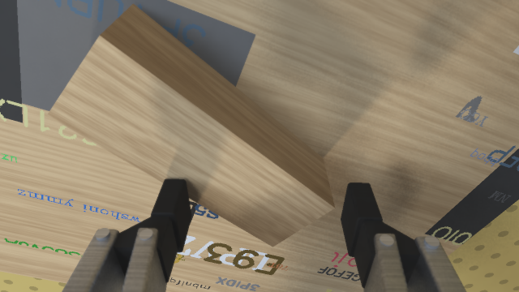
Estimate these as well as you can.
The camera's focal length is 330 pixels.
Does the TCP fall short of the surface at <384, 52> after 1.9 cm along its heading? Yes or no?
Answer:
Yes.
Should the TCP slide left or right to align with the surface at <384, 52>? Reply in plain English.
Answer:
With respect to the fingers, the surface at <384, 52> is located on the right.
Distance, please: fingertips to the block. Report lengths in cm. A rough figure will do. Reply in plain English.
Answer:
Measured from the fingertips, the block is 5 cm away.
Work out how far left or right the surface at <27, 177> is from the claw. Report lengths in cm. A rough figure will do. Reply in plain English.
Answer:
The side offset from the fingertips to the surface at <27, 177> works out to 14 cm left.
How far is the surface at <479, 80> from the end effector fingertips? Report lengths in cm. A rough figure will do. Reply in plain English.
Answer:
Distance from the claw tips to the surface at <479, 80> is estimated at 11 cm.
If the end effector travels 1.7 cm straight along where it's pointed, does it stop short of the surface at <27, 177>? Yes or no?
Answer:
Yes.
